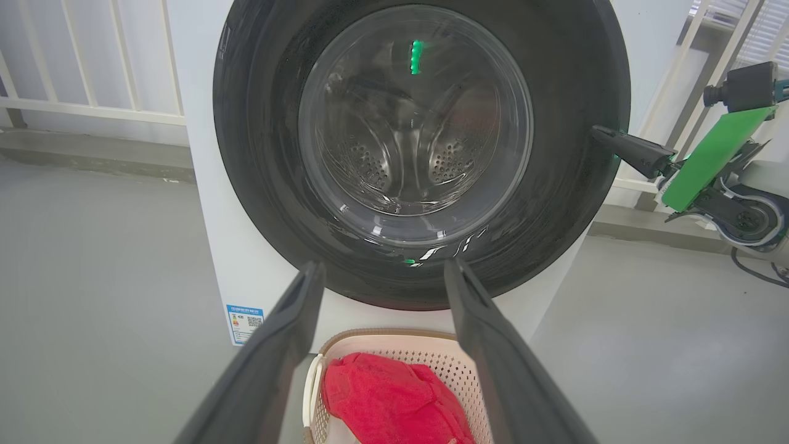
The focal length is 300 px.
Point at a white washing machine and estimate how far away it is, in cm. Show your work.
Location: (392, 116)
Opposite edges: (196, 175), (613, 175)
Apparent size = 613 − 196 = 417 px
True size ≈ 56.7 cm
Depth = focal length × true size / apparent size = 300 × 56.7 / 417 = 40.8 cm
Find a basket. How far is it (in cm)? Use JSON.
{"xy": [426, 347], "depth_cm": 56.4}
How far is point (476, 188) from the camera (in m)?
0.461
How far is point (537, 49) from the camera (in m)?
0.338
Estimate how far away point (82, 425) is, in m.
0.424
